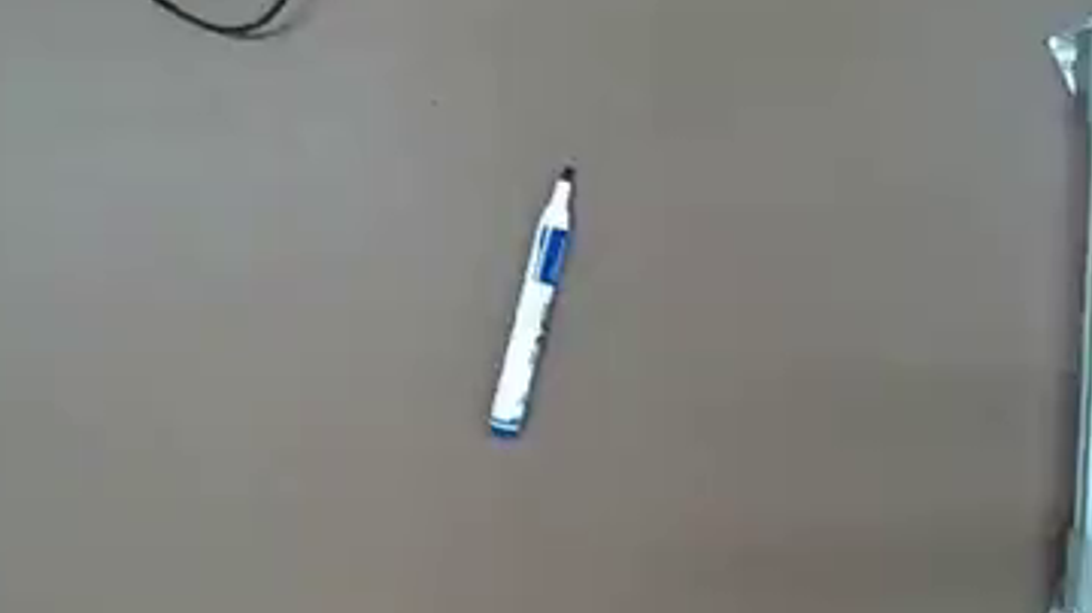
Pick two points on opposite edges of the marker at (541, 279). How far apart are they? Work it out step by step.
Physical span ≈ 13.7 cm
Edges: (502, 436), (569, 168)
Span in the image = √((569 − 502)² + (436 − 168)²) = 276 px
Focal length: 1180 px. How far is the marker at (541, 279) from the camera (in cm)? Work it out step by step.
Depth = focal length × physical span ÷ span in the image = 1180 × 13.7 ÷ 276 = 58.6 cm
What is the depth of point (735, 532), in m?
0.604
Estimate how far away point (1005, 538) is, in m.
0.599
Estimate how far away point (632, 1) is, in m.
0.573
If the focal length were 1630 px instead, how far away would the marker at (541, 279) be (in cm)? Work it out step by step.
Depth = focal length × physical span ÷ span in the image = 1630 × 13.7 ÷ 276 = 80.9 cm
